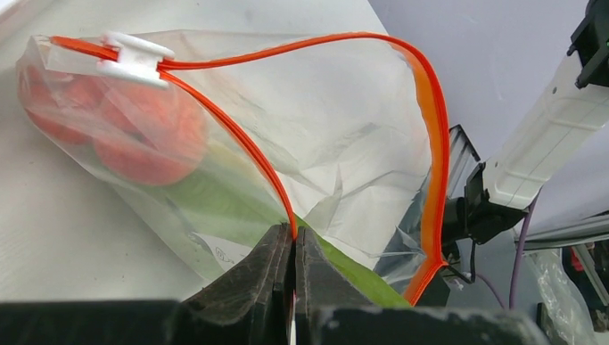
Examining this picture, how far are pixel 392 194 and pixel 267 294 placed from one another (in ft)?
1.711

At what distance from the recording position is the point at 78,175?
0.978 feet

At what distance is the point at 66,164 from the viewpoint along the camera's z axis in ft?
0.968

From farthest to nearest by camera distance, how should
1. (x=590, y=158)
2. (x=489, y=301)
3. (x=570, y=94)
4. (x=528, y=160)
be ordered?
(x=590, y=158)
(x=489, y=301)
(x=528, y=160)
(x=570, y=94)

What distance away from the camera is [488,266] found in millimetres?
713

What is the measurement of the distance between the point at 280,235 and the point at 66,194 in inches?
9.20

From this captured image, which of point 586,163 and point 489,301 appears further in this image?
point 586,163

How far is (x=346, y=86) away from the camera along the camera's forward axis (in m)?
0.599

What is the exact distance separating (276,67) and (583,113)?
1.155 feet

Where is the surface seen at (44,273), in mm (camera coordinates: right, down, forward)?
(-179, 69, 262)

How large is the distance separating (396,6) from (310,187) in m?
0.462

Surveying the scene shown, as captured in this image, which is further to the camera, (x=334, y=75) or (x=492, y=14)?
(x=492, y=14)

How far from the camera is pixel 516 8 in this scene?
66.9 centimetres

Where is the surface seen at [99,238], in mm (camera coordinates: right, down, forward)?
(-157, 51, 293)

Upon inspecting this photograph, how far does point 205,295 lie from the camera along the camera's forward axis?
81 mm

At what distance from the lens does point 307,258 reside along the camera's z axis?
105mm

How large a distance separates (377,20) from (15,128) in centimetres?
62.7

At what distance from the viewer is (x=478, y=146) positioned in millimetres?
838

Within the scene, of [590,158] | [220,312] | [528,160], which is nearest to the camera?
[220,312]

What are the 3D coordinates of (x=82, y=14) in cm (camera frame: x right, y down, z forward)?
(-19.5, -13.9, 34.5)

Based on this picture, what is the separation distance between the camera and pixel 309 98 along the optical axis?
1.762 ft

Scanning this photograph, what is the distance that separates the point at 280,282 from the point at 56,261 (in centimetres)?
24.3

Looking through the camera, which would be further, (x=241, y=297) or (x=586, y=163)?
(x=586, y=163)
